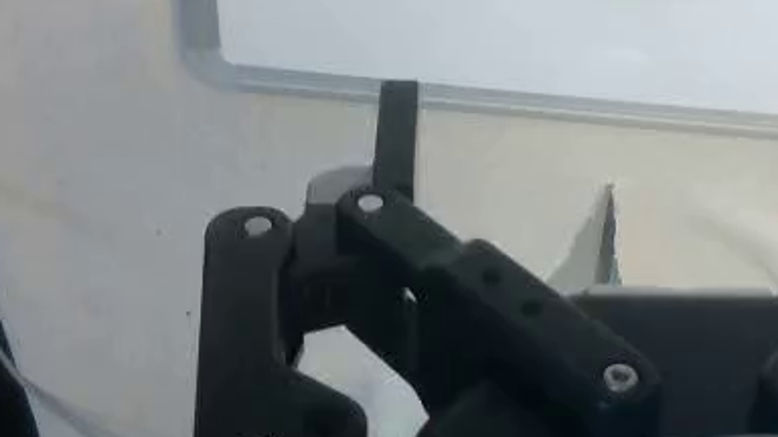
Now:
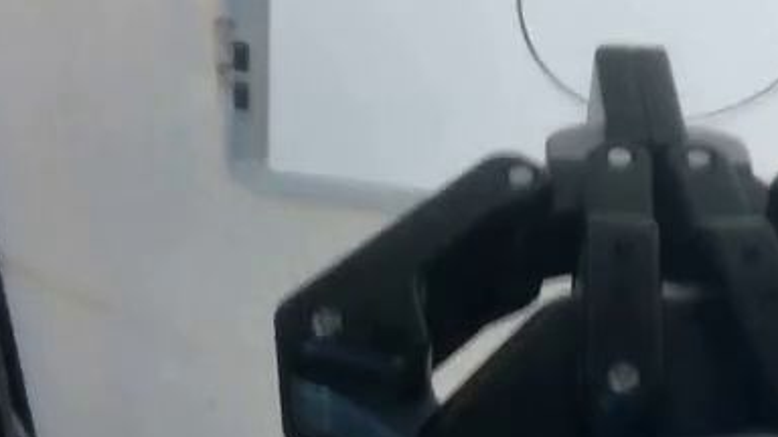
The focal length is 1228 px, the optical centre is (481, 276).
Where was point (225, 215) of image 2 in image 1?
[183, 113]
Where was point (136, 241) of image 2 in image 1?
[92, 144]
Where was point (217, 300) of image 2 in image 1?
[183, 205]
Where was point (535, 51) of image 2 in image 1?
out of view
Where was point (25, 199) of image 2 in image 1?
out of view
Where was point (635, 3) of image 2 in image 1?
out of view
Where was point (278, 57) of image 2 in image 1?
out of view
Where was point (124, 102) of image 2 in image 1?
out of view
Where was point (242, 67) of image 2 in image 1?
out of view
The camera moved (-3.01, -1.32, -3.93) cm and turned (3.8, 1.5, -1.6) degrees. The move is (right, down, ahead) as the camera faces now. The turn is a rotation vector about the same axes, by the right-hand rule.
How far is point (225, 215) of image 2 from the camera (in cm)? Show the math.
Match in image 1: (183, 113)
Lens distortion: small
With the camera's turn undone = (183, 113) rotated by (-3.8, -1.5, 1.6) degrees = (154, 186)
Shift in x = 154 - 225 = -71 px
Pixels from centre = 154 - 481 = -327 px
Depth = (focal length * move right - pixels from centre * move ahead) / shift = (1228 * (-3.01) - (-327) * (-3.93)) / (-71) = (-3696.28 - 1285.11) / (-71) = -4981.39 / (-71) = 70.2 cm
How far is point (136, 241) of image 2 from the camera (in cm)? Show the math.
Match in image 1: (92, 144)
Lens distortion: small
With the camera's turn undone = (92, 144) rotated by (-3.8, -1.5, 1.6) degrees = (61, 214)
Shift in x = 61 - 136 = -75 px
Pixels from centre = 61 - 481 = -420 px
Depth = (focal length * move right - pixels from centre * move ahead) / shift = (1228 * (-3.01) - (-420) * (-3.93)) / (-75) = (-3696.28 - 1650.6) / (-75) = -5346.88 / (-75) = 71.3 cm
